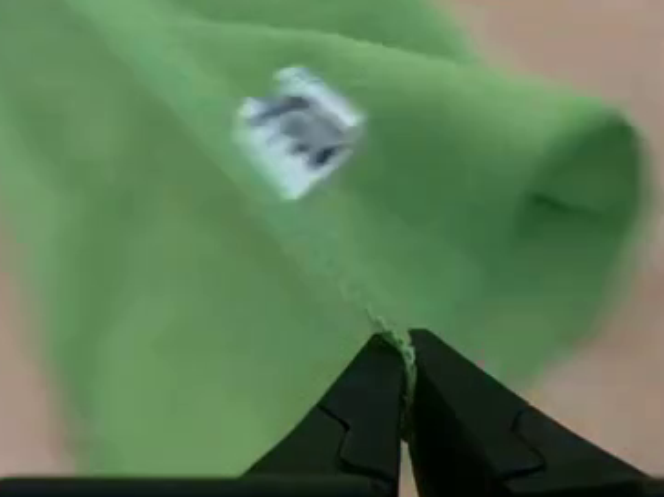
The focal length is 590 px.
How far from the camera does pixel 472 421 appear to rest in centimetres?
6.9

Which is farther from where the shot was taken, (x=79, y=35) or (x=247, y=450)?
(x=79, y=35)

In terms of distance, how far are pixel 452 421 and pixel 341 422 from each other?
1.4 cm

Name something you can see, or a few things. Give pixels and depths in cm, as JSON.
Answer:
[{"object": "small white tag", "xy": [299, 126], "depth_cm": 20.1}]

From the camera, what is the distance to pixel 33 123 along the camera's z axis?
0.813ft

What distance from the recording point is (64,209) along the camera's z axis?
0.760ft

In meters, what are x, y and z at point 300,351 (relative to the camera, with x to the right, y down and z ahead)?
(-0.010, 0.033, 0.192)

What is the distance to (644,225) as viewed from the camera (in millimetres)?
175

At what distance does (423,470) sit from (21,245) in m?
0.20

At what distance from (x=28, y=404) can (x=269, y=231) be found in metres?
0.11

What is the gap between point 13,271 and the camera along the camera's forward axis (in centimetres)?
23.2

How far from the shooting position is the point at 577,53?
0.20 m

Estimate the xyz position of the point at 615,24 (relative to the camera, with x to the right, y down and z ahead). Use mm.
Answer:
(95, -75, 196)

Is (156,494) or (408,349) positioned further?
(408,349)

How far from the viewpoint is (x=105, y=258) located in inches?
8.68

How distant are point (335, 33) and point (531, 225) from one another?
0.345 feet

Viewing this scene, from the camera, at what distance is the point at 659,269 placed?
0.17 meters

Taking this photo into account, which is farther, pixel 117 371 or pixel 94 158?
pixel 94 158
